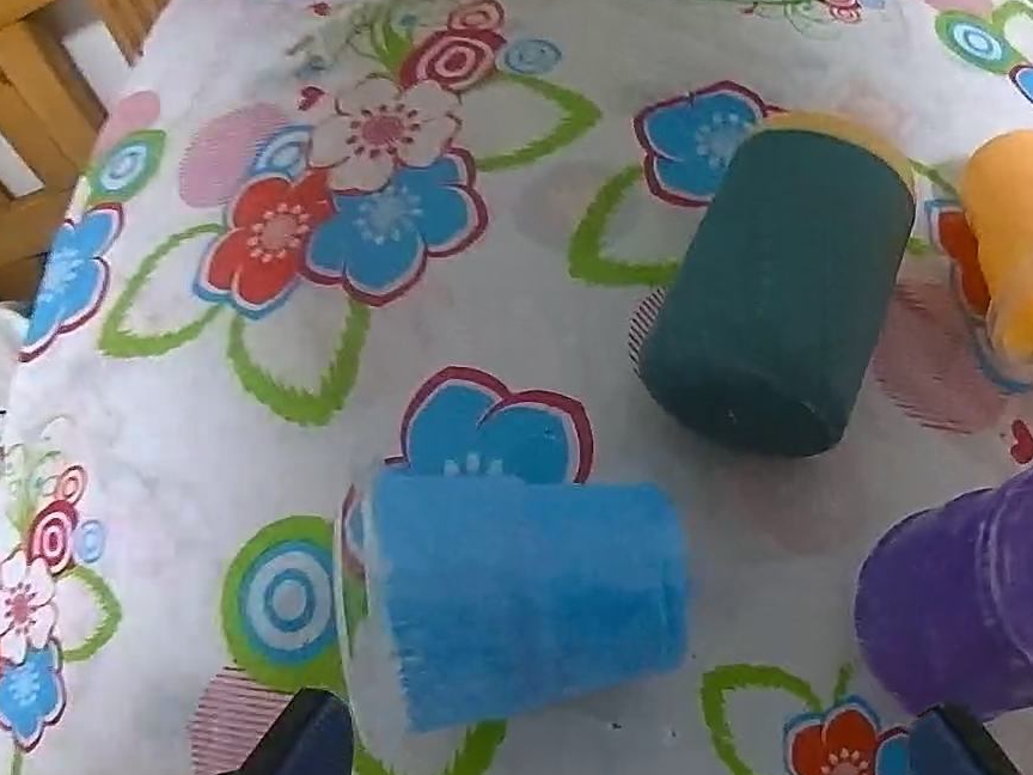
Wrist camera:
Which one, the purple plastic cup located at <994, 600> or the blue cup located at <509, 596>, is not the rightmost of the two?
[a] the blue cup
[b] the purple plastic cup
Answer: [a] the blue cup
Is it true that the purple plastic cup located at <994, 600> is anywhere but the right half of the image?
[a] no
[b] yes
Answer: [a] no
